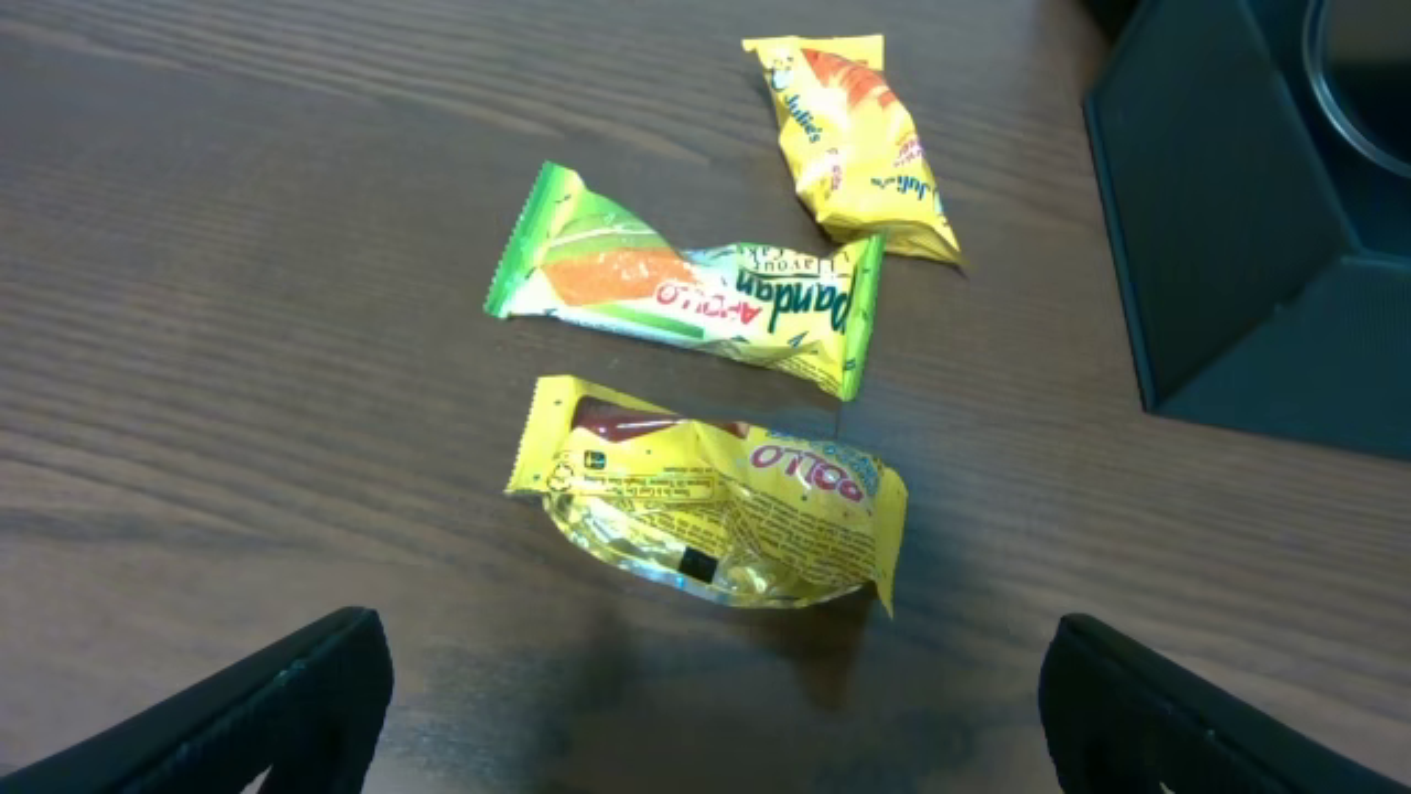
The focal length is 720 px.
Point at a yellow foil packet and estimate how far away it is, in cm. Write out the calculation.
Pixel: (746, 514)
Edges: (517, 458), (898, 552)
Size in pixels = √((898 − 517)² + (552 − 458)²) = 392 px
Real size ≈ 10.3 cm
Depth = focal length × real size / size in pixels = 720 × 10.3 / 392 = 18.9 cm
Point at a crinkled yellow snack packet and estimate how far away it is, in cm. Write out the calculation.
Pixel: (865, 184)
Edges: (792, 174), (916, 129)
Size in pixels = √((916 − 792)² + (174 − 129)²) = 132 px
Real size ≈ 4.8 cm
Depth = focal length × real size / size in pixels = 720 × 4.8 / 132 = 26.2 cm
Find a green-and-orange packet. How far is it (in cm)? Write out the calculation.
Pixel: (761, 305)
Edges: (511, 233), (871, 320)
Size in pixels = √((871 − 511)² + (320 − 233)²) = 370 px
Real size ≈ 12.0 cm
Depth = focal length × real size / size in pixels = 720 × 12.0 / 370 = 23.4 cm
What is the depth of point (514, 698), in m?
0.178
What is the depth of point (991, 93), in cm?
33.5
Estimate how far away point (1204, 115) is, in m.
0.244
